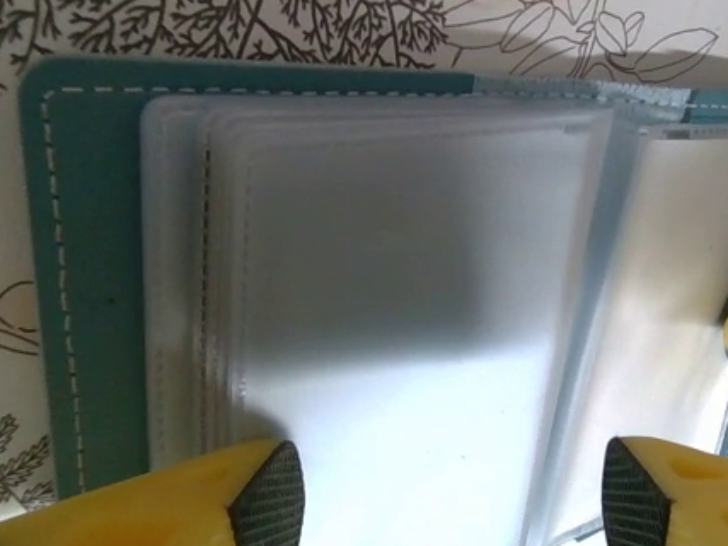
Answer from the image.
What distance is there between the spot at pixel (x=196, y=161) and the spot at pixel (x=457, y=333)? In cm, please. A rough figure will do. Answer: 5 cm
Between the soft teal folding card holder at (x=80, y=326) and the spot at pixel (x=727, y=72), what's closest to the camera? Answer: The soft teal folding card holder at (x=80, y=326)
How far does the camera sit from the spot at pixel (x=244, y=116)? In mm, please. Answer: 81 mm
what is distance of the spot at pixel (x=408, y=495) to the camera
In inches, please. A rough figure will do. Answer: 4 in
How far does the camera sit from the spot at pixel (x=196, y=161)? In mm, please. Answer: 82 mm
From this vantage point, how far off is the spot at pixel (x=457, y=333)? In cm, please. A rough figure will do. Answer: 10 cm
